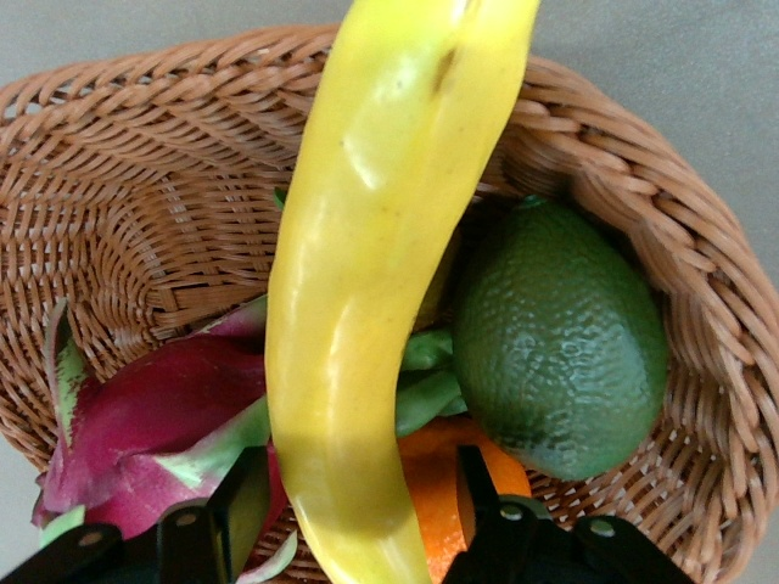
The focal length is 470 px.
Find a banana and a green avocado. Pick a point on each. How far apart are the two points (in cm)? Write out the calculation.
Banana: pixel (377, 281), depth ≈ 10.4 cm
Green avocado: pixel (560, 341), depth ≈ 12.5 cm
Difference in the image plane ≈ 5.0 cm
Depth difference = 12.5 - 10.4 = 2.1 cm
Total distance = sqrt(difference in the image plane^2 + depth difference^2) = sqrt(5.0^2 + 2.1^2) = 5.4 cm
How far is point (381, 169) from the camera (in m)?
0.092
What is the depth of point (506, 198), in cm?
16.8
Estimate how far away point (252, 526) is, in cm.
13.8
